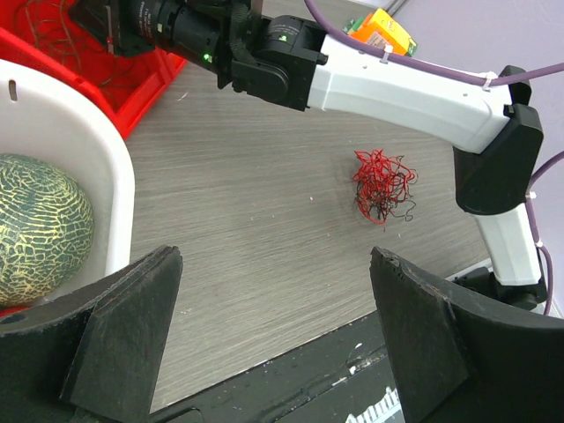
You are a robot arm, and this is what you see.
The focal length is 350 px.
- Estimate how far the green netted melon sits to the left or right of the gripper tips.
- Left: 16.5 cm
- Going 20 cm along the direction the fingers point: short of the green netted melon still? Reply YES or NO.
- NO
